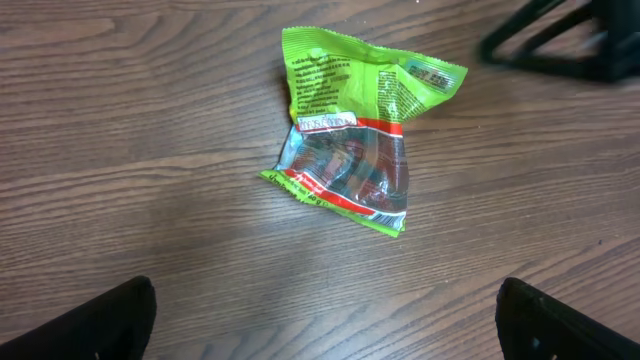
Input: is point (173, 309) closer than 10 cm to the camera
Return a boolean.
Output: false
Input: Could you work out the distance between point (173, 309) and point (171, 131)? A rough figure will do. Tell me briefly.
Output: About 15 cm.
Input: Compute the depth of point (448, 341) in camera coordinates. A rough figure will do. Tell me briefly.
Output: Estimated at 31 cm.
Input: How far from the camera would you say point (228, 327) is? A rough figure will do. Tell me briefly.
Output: Close to 28 cm.
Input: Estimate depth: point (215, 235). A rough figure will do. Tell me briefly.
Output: 28 cm.
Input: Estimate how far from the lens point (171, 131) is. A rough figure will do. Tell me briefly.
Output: Depth: 27 cm.
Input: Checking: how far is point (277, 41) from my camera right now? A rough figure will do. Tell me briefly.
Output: About 29 cm.
